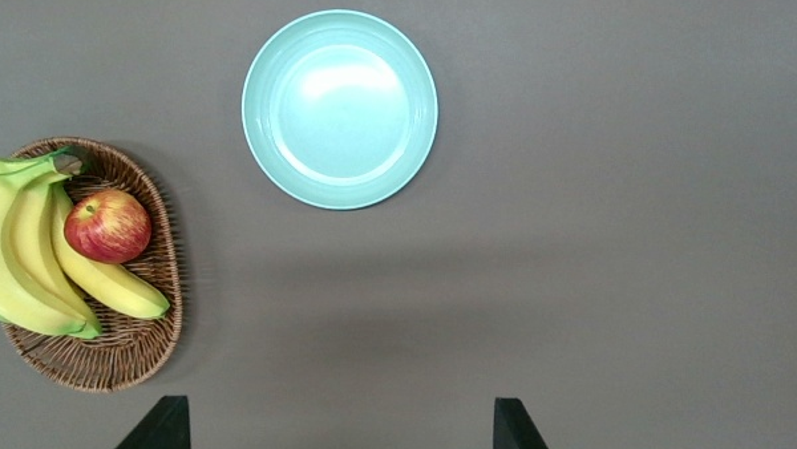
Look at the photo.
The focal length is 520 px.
### If a plan requires the red apple at (108, 225) to be right of the gripper in the camera view, is that requirement met?
No

### Which way, right or left, is the correct direction to pan the camera to centre the red apple at (108, 225)?
Left

